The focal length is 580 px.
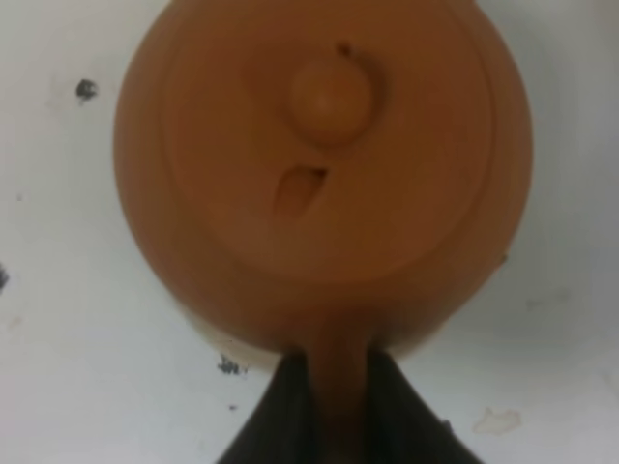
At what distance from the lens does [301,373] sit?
0.105 m

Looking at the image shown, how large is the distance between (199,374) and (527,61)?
150 millimetres

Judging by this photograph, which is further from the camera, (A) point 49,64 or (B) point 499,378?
(A) point 49,64

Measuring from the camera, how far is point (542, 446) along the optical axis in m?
0.181

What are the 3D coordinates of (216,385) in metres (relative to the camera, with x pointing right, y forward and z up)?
(-0.030, 0.190, -0.049)

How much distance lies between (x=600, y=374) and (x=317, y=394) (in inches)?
4.79

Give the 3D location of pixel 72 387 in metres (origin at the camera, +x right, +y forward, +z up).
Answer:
(-0.077, 0.193, -0.050)

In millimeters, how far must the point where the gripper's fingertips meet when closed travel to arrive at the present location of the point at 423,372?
75

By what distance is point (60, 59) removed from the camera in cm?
20.9

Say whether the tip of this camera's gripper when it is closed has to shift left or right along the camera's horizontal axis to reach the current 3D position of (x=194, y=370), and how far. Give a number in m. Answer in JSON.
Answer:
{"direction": "left", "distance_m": 0.042}

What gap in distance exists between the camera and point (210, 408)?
189mm

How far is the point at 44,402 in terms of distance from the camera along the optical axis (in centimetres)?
19.3

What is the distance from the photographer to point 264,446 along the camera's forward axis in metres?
0.084

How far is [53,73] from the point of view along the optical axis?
20.8 cm

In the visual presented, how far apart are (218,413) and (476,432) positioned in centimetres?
8.2

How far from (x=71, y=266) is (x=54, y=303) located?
0.013 metres

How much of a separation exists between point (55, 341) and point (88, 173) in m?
0.058

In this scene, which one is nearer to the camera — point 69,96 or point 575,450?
point 575,450

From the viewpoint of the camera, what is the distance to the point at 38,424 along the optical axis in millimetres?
192

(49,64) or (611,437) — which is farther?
(49,64)

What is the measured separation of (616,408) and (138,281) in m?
0.157

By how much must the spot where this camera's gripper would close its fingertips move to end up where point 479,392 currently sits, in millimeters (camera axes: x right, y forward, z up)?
(49, 65, -19)

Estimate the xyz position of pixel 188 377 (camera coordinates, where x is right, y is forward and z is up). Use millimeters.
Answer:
(-39, 191, -46)

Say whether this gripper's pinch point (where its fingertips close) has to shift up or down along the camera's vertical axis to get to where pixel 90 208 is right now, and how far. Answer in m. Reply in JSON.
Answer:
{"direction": "up", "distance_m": 0.040}

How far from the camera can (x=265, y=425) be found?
8.9 cm
